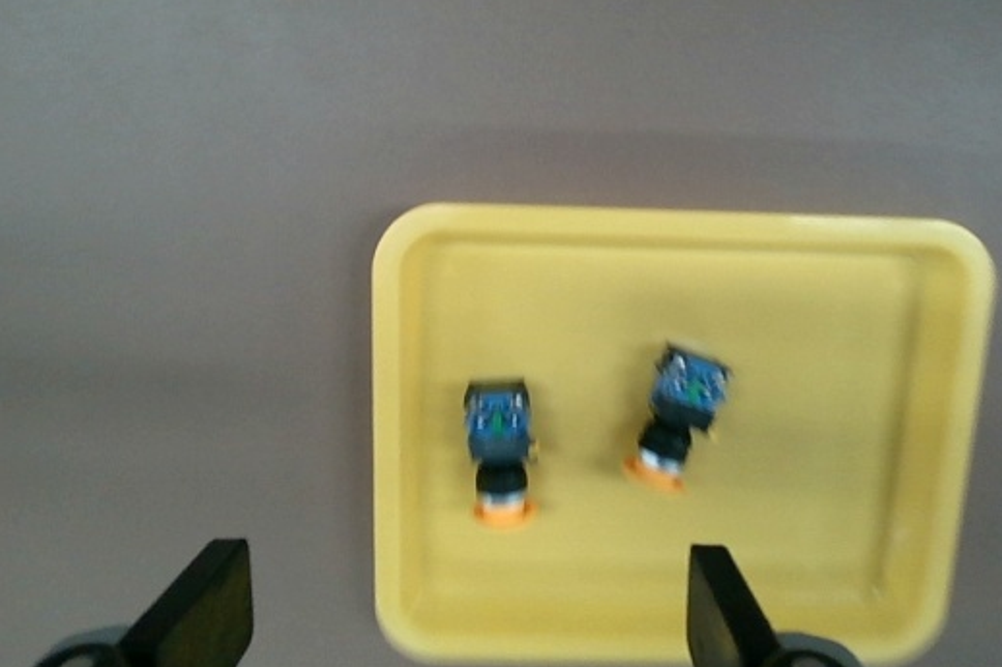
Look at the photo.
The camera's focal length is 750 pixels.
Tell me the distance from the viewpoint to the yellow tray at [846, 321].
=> about 432 mm
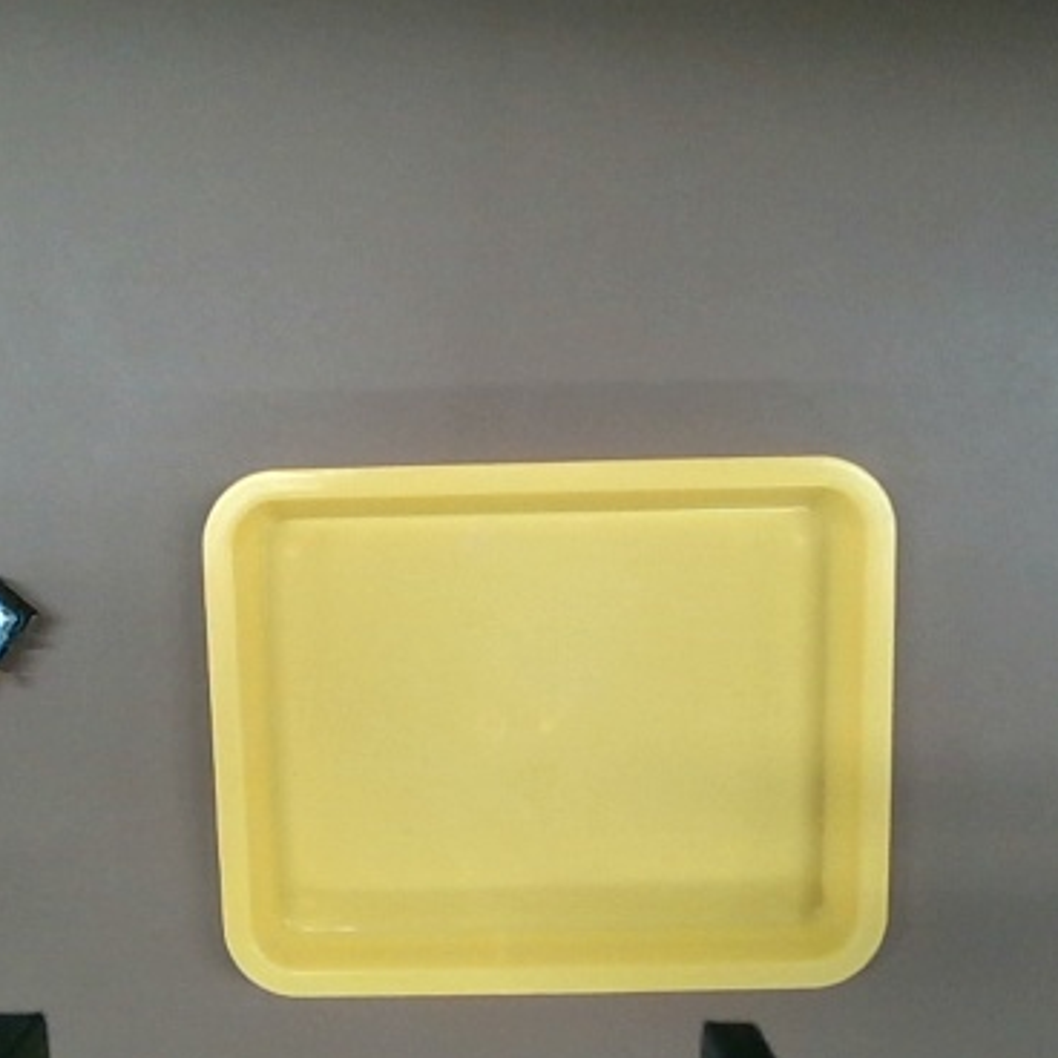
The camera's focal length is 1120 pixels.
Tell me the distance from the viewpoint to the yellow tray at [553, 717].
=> about 575 mm
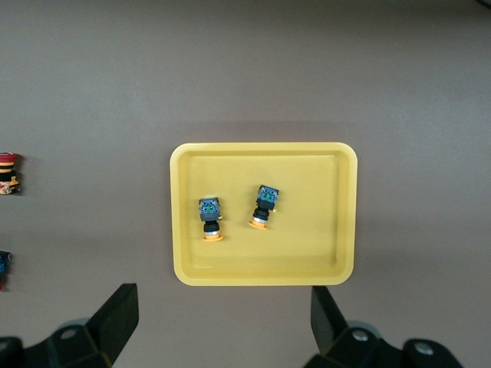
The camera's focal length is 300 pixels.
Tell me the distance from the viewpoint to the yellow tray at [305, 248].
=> about 576 mm
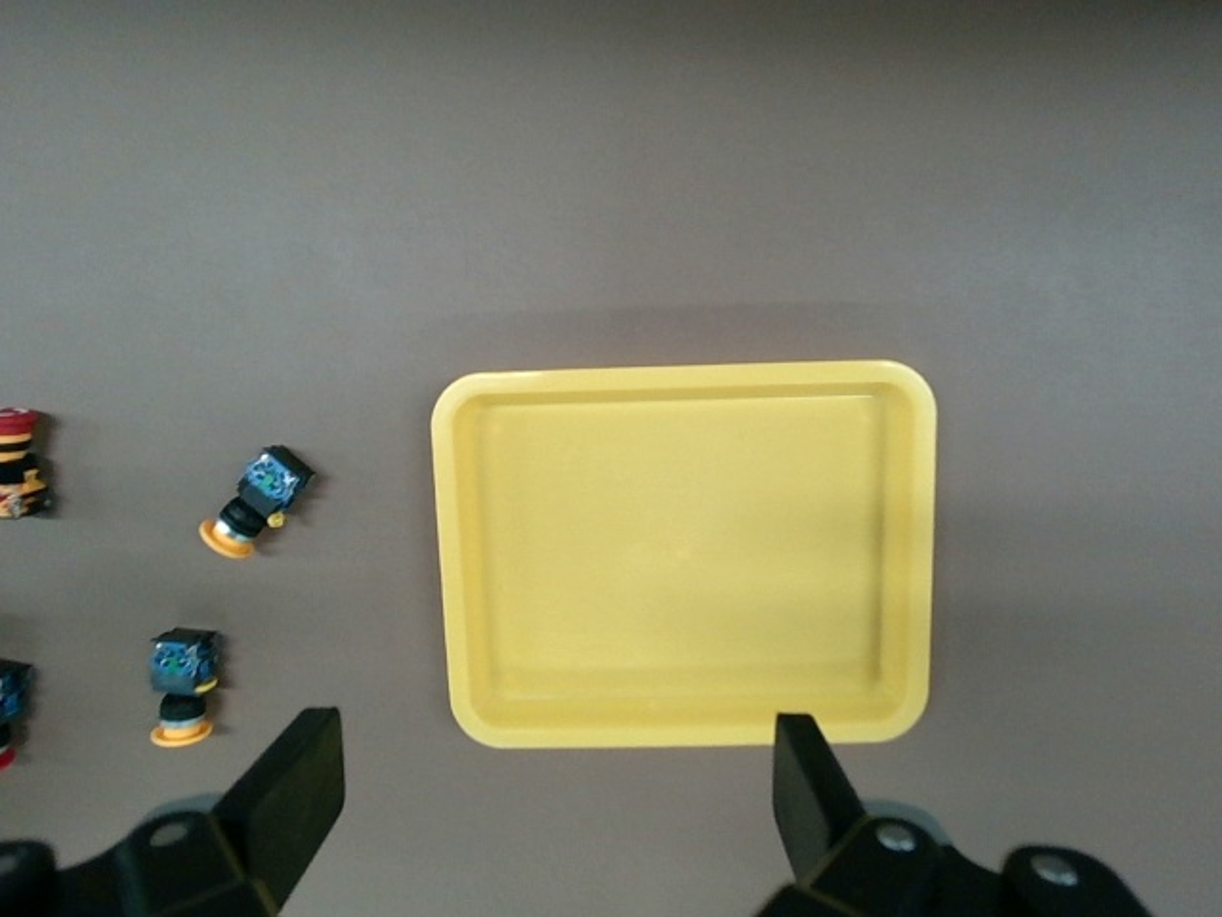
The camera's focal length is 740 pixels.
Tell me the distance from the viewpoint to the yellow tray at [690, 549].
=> about 529 mm
